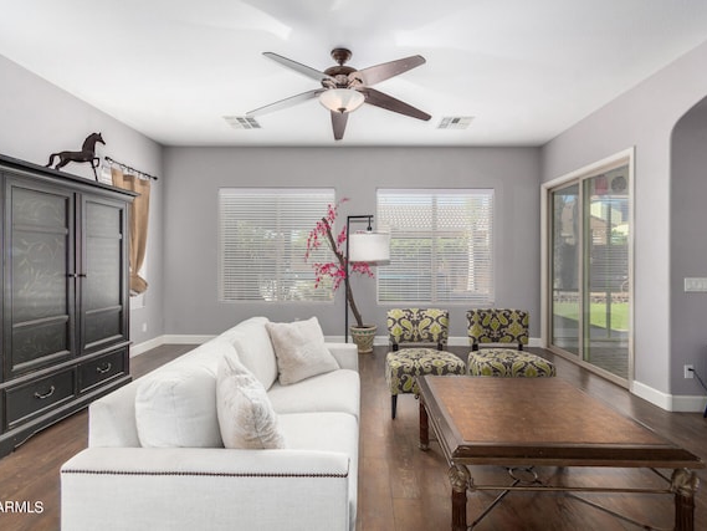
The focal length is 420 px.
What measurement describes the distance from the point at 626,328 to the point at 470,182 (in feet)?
8.85

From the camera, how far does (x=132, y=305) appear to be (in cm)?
509

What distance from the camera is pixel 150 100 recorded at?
4120mm

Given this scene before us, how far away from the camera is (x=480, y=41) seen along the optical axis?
2.99m

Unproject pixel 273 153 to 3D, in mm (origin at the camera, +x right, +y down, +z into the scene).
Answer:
(-1100, -1547, 5787)

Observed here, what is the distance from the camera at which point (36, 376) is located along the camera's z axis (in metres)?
2.78

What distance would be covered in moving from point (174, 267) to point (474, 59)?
4.61 meters

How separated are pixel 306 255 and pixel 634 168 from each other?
12.6 ft

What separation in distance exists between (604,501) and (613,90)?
350 cm

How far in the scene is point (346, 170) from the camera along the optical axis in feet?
18.9

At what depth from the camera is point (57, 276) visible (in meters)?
3.00

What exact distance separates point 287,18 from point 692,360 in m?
3.98

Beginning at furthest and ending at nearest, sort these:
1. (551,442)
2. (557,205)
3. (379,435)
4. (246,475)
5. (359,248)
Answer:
(557,205)
(359,248)
(379,435)
(551,442)
(246,475)

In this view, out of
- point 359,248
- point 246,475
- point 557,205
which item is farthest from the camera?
point 557,205

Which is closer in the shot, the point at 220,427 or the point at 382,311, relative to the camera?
the point at 220,427

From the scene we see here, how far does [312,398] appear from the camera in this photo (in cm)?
226

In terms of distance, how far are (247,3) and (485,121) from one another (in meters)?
3.02

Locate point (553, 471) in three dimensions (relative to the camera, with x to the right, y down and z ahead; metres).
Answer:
(1.13, 1.16, 2.36)

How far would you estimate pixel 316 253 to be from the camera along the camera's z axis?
580 cm

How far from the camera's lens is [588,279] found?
15.1 feet

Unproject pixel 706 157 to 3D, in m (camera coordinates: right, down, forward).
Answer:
(2.82, -0.86, 3.34)

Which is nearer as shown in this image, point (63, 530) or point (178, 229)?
point (63, 530)

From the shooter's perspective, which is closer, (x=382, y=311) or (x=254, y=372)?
(x=254, y=372)
